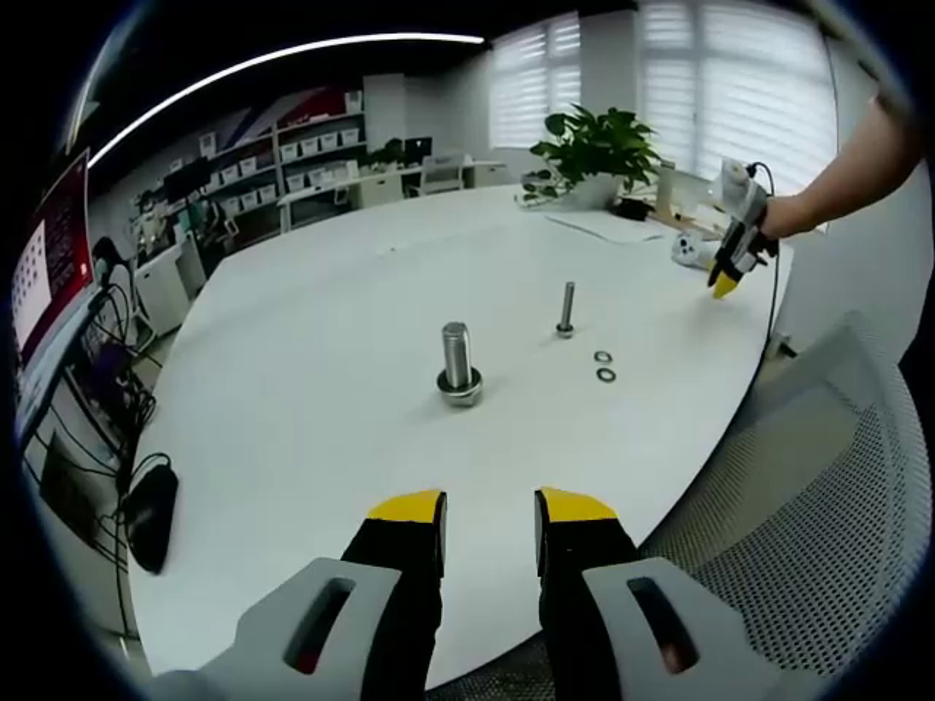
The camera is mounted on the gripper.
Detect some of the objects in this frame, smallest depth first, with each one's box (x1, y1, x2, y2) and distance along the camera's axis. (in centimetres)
1. silver metal bolt: [557, 282, 576, 339], 32.9 cm
2. green potted plant: [523, 105, 660, 209], 77.9 cm
3. computer monitor: [403, 137, 432, 165], 319.1 cm

